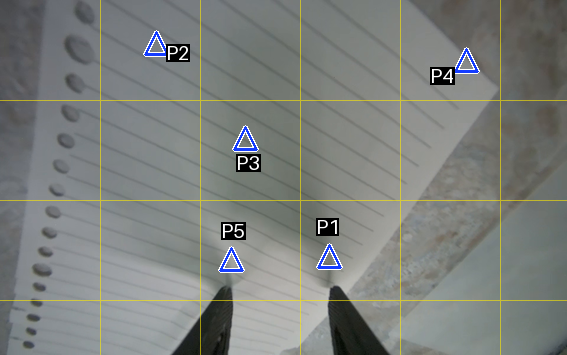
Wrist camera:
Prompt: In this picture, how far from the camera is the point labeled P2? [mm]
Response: I'd say 62 millimeters.

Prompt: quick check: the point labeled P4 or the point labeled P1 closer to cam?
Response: The point labeled P4 is closer to the camera.

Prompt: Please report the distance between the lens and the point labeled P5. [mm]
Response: Around 100 millimeters.

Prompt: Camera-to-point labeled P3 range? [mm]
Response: 76 millimeters, roughly.

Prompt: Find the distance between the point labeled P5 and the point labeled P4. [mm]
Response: Just about 124 millimeters.

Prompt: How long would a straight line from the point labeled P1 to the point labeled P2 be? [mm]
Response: Approximately 109 millimeters.

